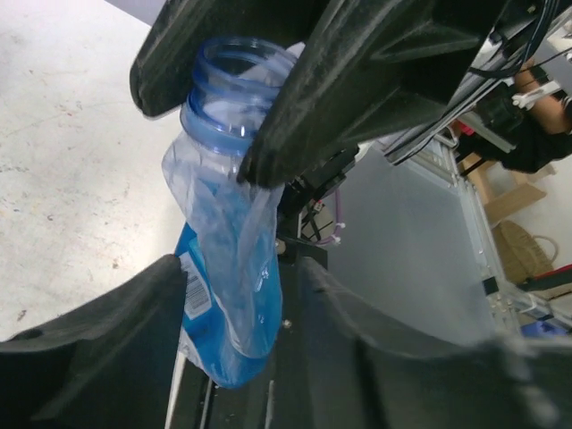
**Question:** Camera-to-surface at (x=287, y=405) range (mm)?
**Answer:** 414

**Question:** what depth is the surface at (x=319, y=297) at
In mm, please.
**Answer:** 100

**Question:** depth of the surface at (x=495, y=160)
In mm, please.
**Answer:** 1518

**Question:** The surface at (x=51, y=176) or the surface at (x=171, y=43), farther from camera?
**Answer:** surface at (x=51, y=176)

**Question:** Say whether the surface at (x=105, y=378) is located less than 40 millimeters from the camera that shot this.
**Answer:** no

